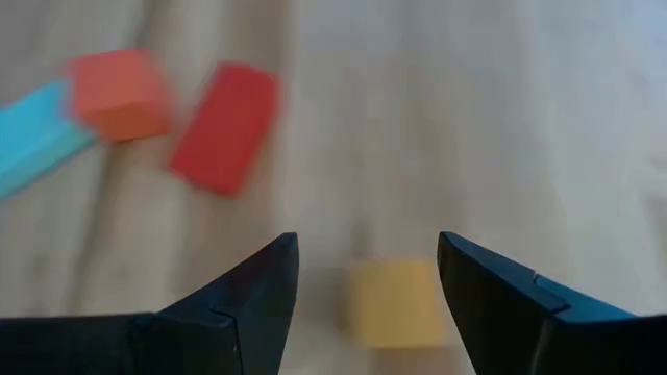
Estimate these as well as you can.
Fingers closer to the orange block at (121, 98) or the small yellow block at (397, 319)?
A) the small yellow block
B) the orange block
A
how much further does the gripper need to advance to be level with the red block at (219, 146)
A) 1 in
B) 2 in
B
How should I move, left or right, to get my gripper in line with the red block at (219, 146)?
A) right
B) left
B
